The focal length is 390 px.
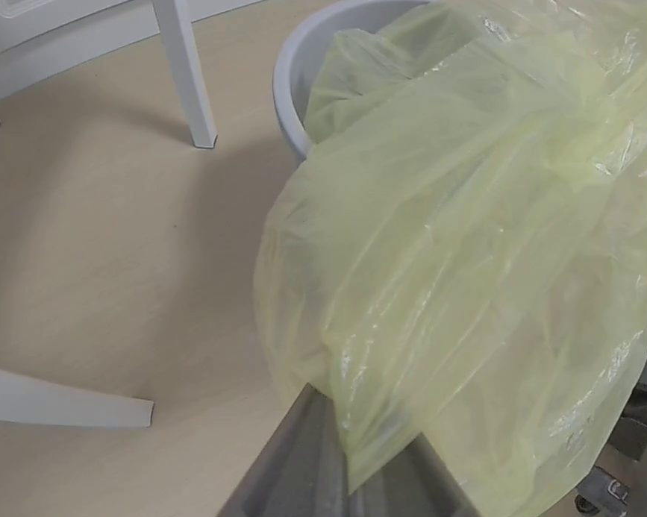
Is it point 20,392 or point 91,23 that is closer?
point 20,392

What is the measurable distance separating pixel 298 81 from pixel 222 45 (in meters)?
0.424

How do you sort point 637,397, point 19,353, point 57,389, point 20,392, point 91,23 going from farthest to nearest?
point 91,23, point 19,353, point 637,397, point 57,389, point 20,392

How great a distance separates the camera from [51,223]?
42.7cm

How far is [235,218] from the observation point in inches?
17.52

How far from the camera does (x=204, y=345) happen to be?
1.279 feet

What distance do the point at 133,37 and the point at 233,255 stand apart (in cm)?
44.1

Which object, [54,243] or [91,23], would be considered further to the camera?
[91,23]

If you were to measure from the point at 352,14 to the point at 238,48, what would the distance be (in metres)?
0.374

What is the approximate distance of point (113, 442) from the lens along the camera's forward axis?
34.7 cm

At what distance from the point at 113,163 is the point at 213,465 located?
37.7 cm

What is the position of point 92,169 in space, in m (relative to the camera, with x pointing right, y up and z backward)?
(-0.307, 0.106, -0.459)

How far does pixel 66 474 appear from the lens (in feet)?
1.081

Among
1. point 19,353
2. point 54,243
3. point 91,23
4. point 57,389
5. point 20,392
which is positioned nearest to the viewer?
point 20,392

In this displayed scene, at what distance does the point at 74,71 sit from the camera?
52.7cm

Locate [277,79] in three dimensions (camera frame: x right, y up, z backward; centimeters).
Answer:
(-2.9, 10.6, -21.3)

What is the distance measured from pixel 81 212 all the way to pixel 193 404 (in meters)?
0.267

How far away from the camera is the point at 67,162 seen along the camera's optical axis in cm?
46.1

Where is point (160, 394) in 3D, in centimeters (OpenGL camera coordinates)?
(-15.9, -13.8, -36.9)

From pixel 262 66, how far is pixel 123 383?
471 mm

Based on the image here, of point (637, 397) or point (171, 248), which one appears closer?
point (637, 397)

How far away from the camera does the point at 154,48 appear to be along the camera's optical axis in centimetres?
55.6

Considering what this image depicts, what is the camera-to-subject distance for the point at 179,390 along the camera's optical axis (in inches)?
14.63
